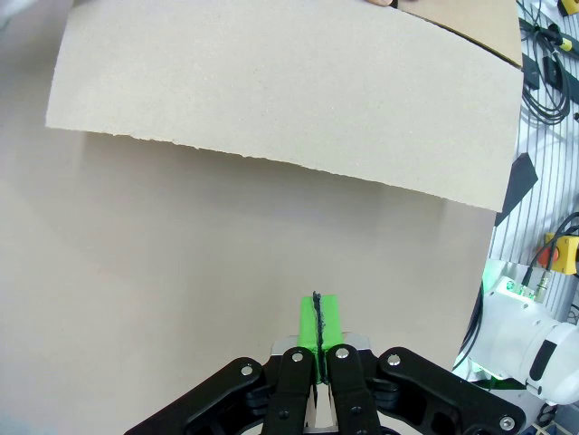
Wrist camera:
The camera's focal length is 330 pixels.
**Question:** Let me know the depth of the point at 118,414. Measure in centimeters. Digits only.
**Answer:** 28.2

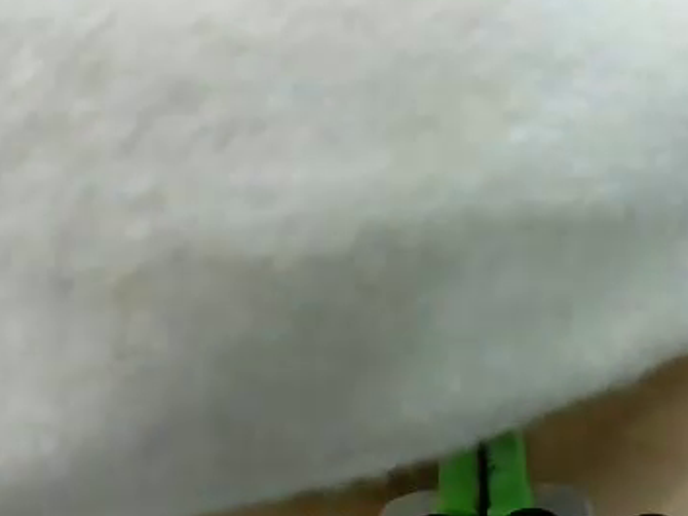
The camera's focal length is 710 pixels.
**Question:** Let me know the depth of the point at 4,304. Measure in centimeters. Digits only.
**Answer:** 6.9

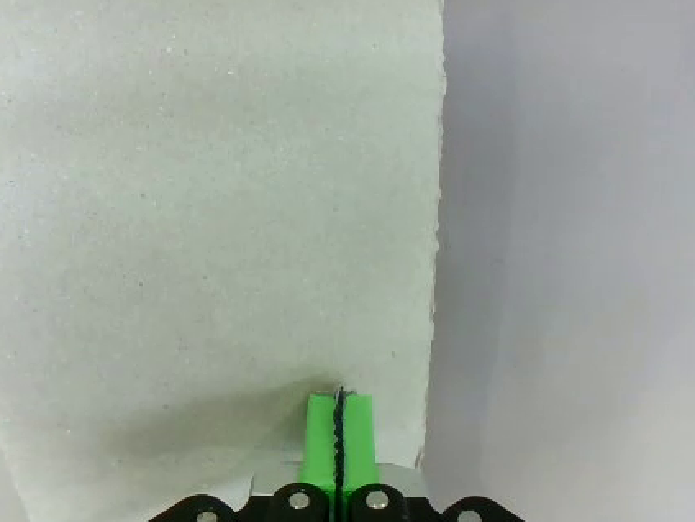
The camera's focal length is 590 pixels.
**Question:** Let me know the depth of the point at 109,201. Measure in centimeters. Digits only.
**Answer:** 11.8

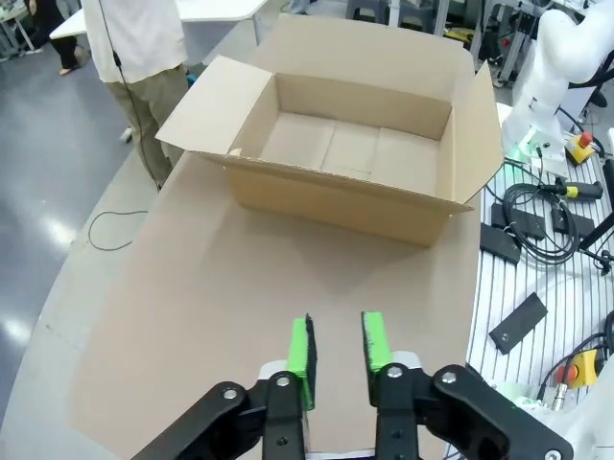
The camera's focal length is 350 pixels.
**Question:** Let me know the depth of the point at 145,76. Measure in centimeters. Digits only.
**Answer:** 90.9

